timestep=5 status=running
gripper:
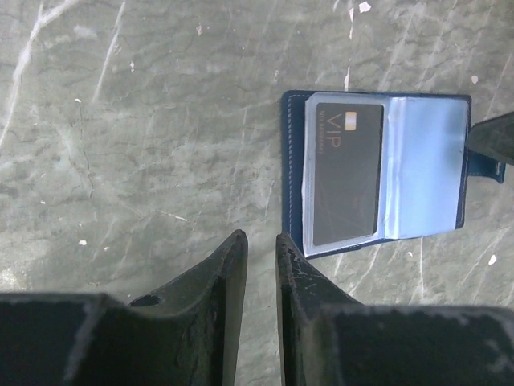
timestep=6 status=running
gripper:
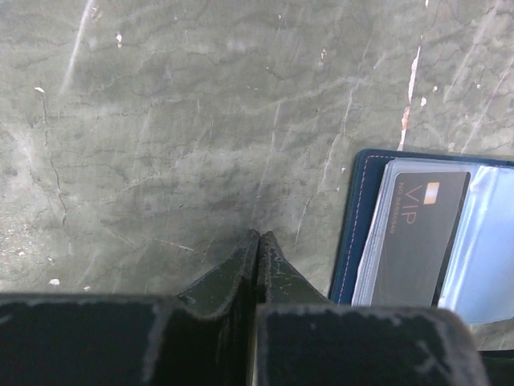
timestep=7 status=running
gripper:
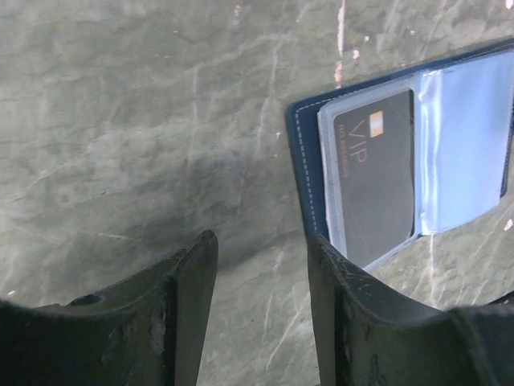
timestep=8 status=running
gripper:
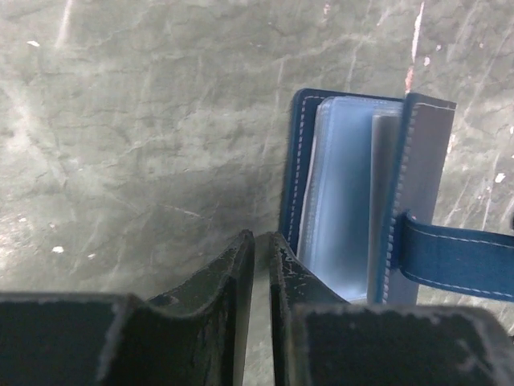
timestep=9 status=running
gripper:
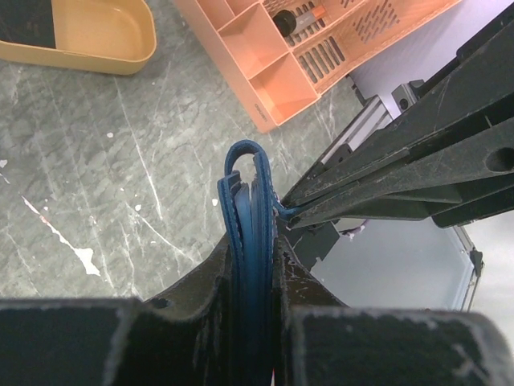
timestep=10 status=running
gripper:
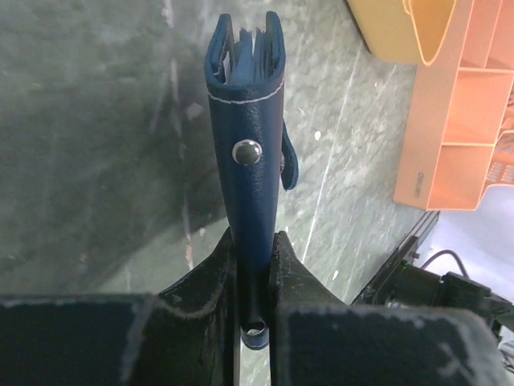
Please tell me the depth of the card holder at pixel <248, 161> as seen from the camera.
~3.3 inches
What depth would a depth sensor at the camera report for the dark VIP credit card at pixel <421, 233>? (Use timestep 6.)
~7.0 inches
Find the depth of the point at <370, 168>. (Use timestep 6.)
~6.2 inches
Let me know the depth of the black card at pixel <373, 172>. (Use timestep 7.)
~6.7 inches
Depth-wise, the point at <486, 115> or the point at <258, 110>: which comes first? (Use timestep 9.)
the point at <486, 115>
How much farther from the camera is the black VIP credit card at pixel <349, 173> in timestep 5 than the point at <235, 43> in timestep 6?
3.4 inches
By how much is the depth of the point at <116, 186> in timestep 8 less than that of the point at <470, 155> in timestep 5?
4.7 inches
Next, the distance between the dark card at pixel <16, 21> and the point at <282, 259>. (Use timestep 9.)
~16.6 inches
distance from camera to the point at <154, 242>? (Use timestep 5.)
~7.4 inches
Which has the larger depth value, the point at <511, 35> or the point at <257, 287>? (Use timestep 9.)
the point at <511, 35>
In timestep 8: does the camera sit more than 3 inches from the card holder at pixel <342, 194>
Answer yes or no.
yes
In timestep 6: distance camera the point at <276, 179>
~5.9 inches
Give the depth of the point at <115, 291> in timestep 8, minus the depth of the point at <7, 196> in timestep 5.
-0.9 inches
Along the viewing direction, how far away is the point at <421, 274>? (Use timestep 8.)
~4.2 inches
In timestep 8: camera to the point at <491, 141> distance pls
~7.5 inches
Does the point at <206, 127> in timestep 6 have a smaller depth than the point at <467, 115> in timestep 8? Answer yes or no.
yes
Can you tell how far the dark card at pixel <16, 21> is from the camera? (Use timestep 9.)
~14.7 inches
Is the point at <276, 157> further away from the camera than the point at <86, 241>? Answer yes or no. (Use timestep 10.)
no
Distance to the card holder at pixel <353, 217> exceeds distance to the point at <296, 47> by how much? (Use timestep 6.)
~1.1 inches
